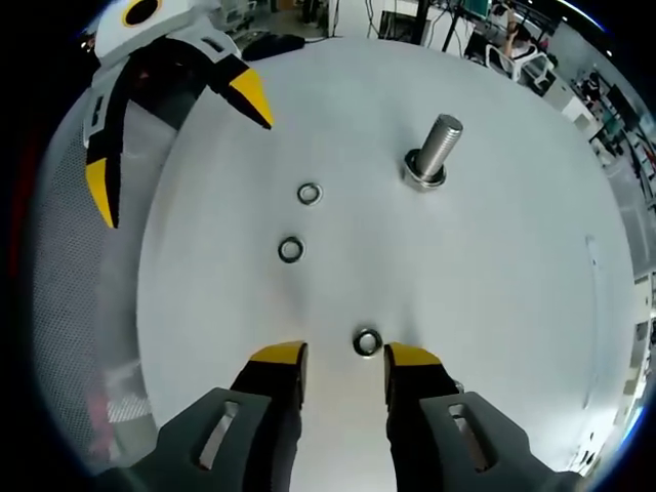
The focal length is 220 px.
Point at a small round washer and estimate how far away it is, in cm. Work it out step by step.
Pixel: (292, 248)
Edge pixels: (281, 259), (300, 240)
Size in the image = sqrt((300 - 281)^2 + (259 - 240)^2) = 27 px
True size: about 1.8 cm
Distance = focal length * true size / size in the image = 220 * 1.8 / 27 = 14.7 cm
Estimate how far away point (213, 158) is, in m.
0.174
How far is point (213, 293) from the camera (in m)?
0.138
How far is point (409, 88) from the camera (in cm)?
21.1
